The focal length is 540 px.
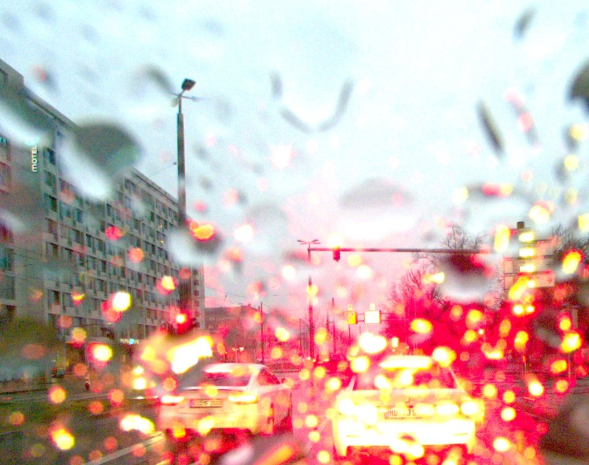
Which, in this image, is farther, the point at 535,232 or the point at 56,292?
the point at 56,292

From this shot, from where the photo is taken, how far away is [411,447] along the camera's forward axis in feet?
18.8

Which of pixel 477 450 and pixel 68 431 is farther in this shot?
pixel 68 431

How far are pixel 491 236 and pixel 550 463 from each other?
14.0 meters

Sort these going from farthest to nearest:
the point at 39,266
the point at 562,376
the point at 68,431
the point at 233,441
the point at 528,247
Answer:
1. the point at 39,266
2. the point at 528,247
3. the point at 562,376
4. the point at 68,431
5. the point at 233,441

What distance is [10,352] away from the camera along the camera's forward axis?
6342 cm

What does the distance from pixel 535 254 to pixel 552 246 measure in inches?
25.3

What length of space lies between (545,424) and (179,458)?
5.61 m

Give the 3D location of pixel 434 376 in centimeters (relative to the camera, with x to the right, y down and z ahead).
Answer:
(163, 162, 595)

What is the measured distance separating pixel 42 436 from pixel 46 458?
10.1 ft

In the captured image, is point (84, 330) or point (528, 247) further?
point (84, 330)

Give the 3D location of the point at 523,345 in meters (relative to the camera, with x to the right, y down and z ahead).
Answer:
(2.61, 1.23, 5.74)

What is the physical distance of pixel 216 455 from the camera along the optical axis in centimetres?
829

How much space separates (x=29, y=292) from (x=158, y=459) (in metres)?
65.2

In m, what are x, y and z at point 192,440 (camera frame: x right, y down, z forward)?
(-1.64, 3.30, 8.53)

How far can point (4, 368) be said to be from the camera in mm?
57111

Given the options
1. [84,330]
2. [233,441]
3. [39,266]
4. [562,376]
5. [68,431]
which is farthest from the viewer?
[84,330]

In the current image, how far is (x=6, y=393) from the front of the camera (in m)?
27.4

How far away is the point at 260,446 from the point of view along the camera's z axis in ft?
27.9

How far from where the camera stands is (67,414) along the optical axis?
46.4ft

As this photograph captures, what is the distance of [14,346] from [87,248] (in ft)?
58.6

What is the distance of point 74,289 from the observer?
2896 inches

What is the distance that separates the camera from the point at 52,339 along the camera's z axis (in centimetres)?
6707
